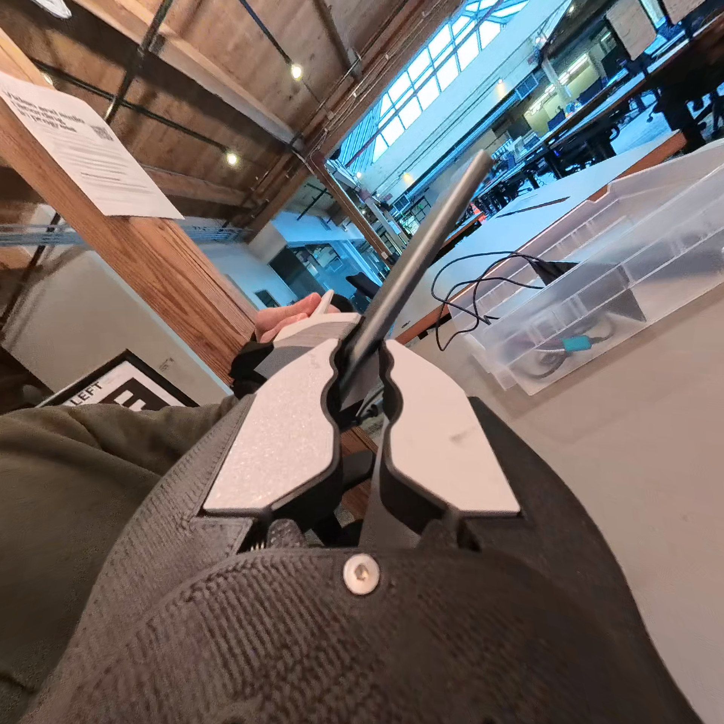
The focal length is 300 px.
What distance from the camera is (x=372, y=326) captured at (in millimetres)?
136

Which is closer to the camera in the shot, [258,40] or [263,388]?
[263,388]

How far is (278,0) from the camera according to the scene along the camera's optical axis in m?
2.872

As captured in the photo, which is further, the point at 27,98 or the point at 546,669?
the point at 27,98

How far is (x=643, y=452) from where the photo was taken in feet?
0.713

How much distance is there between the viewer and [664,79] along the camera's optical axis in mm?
2227

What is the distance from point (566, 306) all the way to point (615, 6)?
292.5 centimetres

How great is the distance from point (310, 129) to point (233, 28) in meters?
2.076

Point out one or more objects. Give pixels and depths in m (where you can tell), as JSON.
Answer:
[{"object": "green sleeve", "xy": [59, 490], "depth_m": 0.296}, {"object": "clear plastic organizer box", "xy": [607, 274]}, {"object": "grey table", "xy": [626, 470], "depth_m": 0.216}, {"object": "grey hub", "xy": [423, 250], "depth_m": 0.132}]

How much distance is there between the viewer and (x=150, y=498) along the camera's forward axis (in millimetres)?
65

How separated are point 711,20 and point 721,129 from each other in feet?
2.552

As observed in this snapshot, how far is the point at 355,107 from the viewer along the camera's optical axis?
459.8 centimetres

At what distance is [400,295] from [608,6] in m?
7.432

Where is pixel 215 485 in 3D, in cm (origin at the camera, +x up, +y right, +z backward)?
(-2.8, -3.3, -6.8)

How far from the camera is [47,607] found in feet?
0.761

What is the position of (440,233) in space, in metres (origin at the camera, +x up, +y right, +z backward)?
(0.056, 0.034, -0.132)

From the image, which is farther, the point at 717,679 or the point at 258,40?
the point at 258,40

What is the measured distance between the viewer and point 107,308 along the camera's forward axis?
312.9 cm
